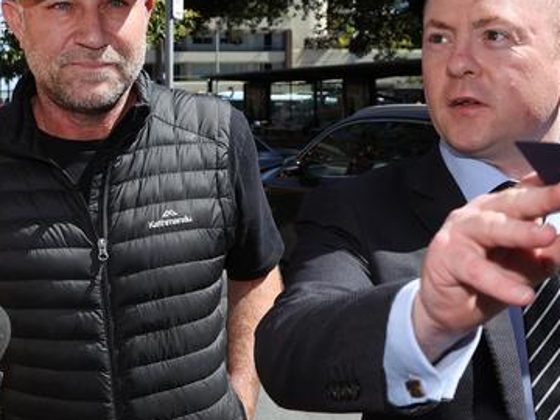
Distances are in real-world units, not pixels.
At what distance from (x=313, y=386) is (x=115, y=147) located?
3.35 ft

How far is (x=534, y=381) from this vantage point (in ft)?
5.42

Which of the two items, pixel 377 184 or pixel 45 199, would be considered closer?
pixel 377 184

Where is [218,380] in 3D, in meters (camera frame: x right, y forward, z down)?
(-0.14, 2.31, 0.40)

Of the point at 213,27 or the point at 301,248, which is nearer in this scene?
the point at 301,248

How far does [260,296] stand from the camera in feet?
8.35

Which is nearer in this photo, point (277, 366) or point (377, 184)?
point (277, 366)

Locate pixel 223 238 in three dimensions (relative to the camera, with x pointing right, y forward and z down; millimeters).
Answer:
(-136, 2375, 69)

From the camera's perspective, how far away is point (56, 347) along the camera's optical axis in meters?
2.14

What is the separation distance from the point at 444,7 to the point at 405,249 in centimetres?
42

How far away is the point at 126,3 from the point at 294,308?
3.51 feet

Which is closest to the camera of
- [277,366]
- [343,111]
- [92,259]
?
[277,366]

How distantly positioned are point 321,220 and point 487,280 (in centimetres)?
69

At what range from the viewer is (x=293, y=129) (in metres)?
23.7

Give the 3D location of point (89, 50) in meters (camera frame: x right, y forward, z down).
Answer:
(-0.44, 2.25, -0.37)

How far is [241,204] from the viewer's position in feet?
7.96

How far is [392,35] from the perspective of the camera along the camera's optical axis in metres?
31.5

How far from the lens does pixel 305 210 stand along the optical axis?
187 centimetres

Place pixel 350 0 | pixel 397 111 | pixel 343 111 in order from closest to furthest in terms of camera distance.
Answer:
pixel 397 111 → pixel 343 111 → pixel 350 0

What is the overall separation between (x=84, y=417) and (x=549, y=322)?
1016 mm

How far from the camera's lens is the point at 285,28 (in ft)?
248

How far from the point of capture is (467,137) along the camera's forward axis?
170cm

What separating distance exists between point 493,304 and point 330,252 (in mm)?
567
